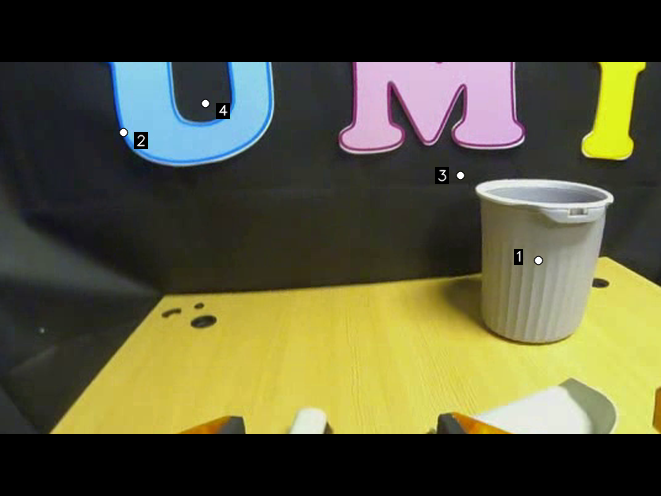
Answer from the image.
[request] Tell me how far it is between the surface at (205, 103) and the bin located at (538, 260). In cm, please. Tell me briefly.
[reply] Roughly 66.0 cm in a straight line.
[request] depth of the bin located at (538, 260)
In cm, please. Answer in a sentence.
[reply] It's roughly 52.8 cm from the lens.
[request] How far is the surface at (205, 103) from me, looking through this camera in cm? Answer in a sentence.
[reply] The camera is 68.0 cm from the surface at (205, 103).
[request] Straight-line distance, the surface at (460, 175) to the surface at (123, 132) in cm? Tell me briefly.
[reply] Estimated: 70.3 cm.
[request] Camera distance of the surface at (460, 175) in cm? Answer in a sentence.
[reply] The surface at (460, 175) sits about 78.1 cm away.
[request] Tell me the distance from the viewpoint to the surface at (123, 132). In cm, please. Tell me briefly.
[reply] Approximately 69.0 cm.
